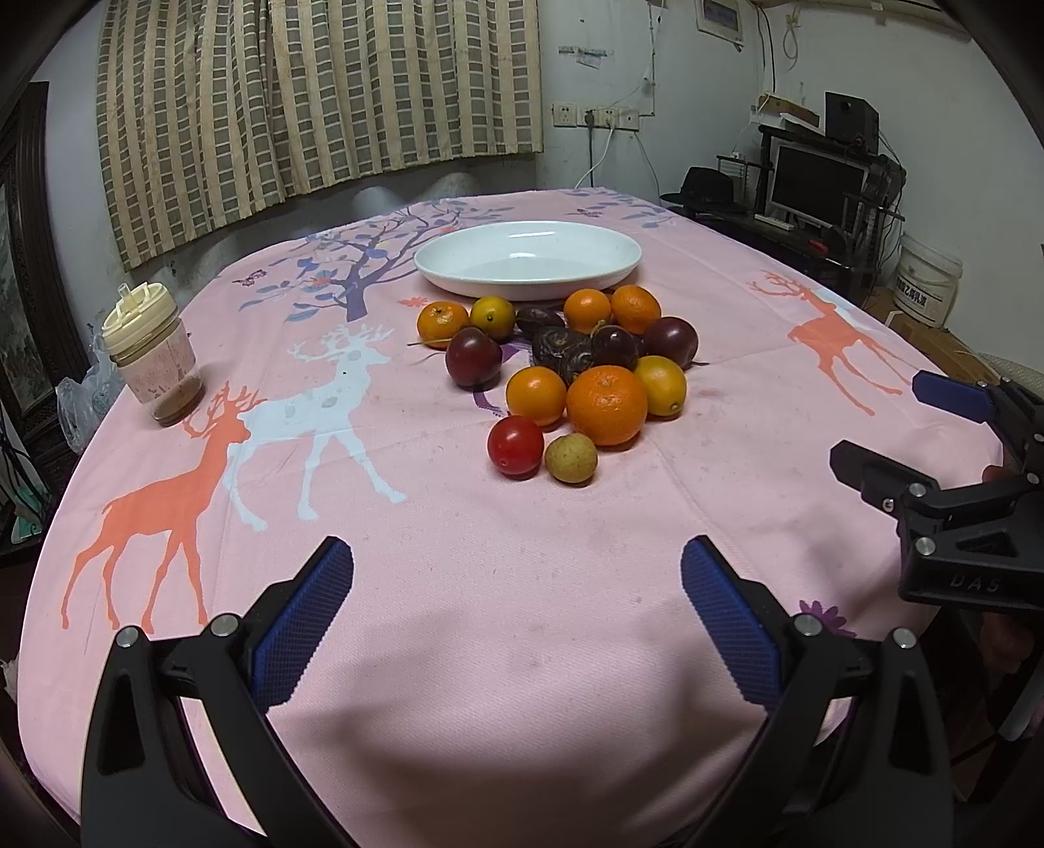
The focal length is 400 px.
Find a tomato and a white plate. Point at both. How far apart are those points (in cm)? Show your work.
Tomato: pixel (516, 439), depth ≈ 20.1 cm
White plate: pixel (516, 260), depth ≈ 46.2 cm
Gap across the image ≈ 21.2 cm
Depth gap = 46.2 - 20.1 = 26.1 cm
Total distance = √(gap across the image² + depth gap²) = √(21.2² + 26.1²) = 33.6 cm
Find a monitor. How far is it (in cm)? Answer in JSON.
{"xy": [810, 181], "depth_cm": 98.6}
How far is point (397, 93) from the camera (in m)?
0.794
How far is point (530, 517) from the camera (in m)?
0.190
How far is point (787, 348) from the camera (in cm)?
29.1
